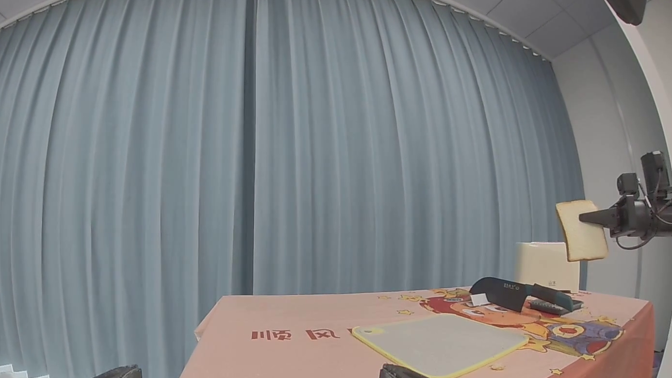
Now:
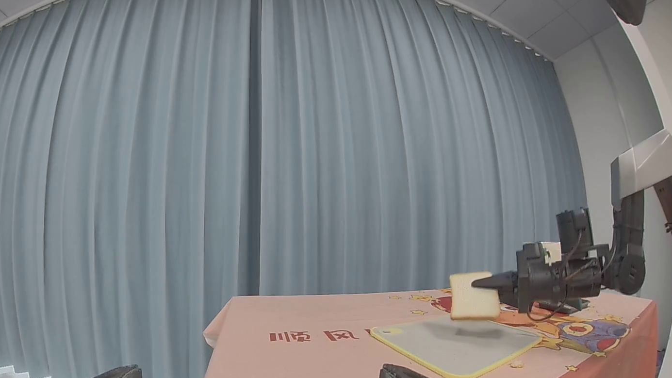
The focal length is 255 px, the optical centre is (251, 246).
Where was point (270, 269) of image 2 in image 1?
[264, 269]
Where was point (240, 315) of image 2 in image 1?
[226, 314]
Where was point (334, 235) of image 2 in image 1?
[328, 235]
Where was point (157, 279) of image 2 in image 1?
[153, 279]
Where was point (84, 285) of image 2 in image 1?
[81, 284]
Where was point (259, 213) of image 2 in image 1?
[253, 214]
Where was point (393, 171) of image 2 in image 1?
[388, 171]
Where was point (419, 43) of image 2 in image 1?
[415, 43]
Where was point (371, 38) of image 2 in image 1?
[367, 38]
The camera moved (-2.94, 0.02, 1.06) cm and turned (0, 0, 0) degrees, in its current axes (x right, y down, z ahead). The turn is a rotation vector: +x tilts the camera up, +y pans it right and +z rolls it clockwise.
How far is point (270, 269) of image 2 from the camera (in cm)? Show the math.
Same point in image 1: (264, 269)
Lens distortion: small
With the camera's turn undone = (264, 269) rotated by (0, 0, 0) degrees = (264, 269)
Parallax in x = 264 - 270 = -6 px, too small to triangulate
Estimated depth ≈ 118.4 cm
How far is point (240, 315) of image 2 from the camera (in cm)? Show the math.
Same point in image 1: (226, 314)
Lens distortion: small
With the camera's turn undone = (226, 314) rotated by (0, 0, 0) degrees = (226, 314)
Parallax in x = 226 - 240 = -14 px
Pixels from centre = 226 - 251 = -25 px
Depth = (focal length * move right - pixels from centre * move ahead) / parallax = (255 * (-2.94) - (-25) * 1.06) / (-14) = (-749.7 - (-26.5)) / (-14) = -723.2 / (-14) = 51.7 cm
